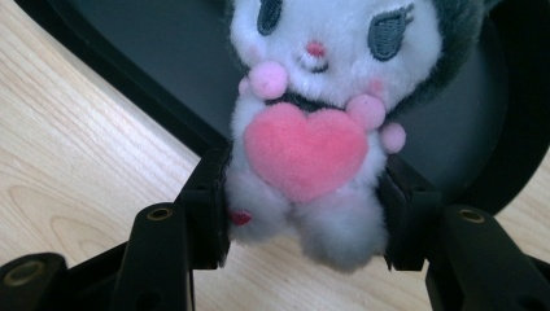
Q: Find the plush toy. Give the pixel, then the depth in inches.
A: (311, 130), 2 in
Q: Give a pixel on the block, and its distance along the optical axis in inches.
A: not visible
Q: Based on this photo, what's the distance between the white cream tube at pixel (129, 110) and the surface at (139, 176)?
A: white cream tube not found
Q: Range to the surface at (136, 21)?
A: 6 in
